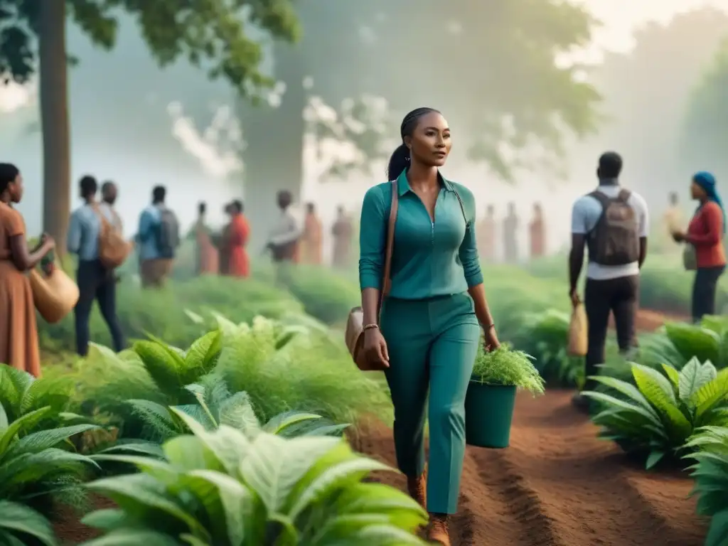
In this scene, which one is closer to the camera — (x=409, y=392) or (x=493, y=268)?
(x=409, y=392)

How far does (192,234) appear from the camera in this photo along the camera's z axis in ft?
70.5

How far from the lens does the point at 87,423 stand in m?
5.49

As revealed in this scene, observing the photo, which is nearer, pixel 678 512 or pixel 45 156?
pixel 678 512

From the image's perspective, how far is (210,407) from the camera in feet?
16.1

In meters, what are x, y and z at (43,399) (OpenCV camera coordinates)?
(-1.75, 0.69, 5.09)

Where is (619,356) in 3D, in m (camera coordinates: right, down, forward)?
(2.17, 0.71, 7.92)

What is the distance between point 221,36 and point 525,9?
17.7 metres

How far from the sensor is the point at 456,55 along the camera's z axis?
31938mm

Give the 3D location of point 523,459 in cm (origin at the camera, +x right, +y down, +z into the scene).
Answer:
(115, 134, 670)

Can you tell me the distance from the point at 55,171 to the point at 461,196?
36.8 feet

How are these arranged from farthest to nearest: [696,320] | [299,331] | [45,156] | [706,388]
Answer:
[45,156]
[696,320]
[299,331]
[706,388]

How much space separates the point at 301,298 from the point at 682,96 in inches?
2098

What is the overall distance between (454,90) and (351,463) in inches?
1165

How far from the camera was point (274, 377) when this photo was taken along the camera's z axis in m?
5.98

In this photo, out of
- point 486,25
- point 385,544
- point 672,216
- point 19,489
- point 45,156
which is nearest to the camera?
point 385,544

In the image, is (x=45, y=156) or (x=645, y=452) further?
(x=45, y=156)

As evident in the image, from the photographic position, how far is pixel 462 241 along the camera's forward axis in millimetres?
4770

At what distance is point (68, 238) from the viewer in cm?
954

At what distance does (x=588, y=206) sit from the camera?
767cm

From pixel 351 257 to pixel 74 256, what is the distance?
35.9 ft

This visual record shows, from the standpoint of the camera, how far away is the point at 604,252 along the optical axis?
24.9 ft

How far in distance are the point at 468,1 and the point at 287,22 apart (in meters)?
17.9
